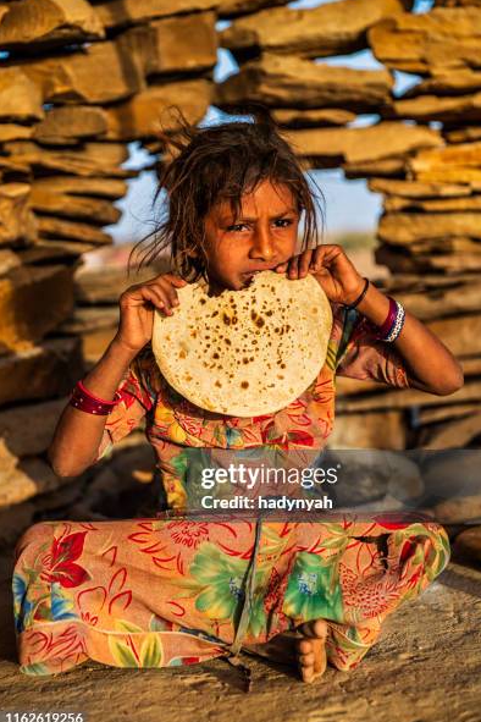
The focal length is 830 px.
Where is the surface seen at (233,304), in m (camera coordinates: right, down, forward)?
(-0.02, -0.15, 2.16)

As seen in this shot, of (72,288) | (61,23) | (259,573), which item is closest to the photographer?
(259,573)

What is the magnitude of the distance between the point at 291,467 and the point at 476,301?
209 centimetres

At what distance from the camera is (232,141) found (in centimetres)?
218

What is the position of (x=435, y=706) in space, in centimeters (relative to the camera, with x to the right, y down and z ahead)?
(43, 76, 183)

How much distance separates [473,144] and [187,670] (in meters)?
2.77

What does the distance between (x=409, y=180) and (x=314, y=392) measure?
76.3 inches

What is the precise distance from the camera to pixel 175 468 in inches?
90.1

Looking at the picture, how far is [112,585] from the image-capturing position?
2.11 m

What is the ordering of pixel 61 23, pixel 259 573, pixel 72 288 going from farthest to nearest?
pixel 72 288
pixel 61 23
pixel 259 573

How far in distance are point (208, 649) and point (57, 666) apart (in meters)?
0.38

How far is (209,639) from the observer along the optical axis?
6.95 feet

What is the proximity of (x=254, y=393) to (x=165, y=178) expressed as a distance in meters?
0.65

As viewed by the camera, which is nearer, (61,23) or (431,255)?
(61,23)

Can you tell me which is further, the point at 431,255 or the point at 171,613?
the point at 431,255

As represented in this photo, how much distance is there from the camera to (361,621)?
2.02 meters

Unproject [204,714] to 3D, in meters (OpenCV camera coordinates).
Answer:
(-0.08, 0.79, 1.85)

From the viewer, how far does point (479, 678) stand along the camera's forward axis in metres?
1.94

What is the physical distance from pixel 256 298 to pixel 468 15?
2.21 m

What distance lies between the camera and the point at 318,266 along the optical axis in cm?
211

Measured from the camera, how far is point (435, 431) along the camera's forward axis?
4015 mm

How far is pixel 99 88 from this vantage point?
3523 mm
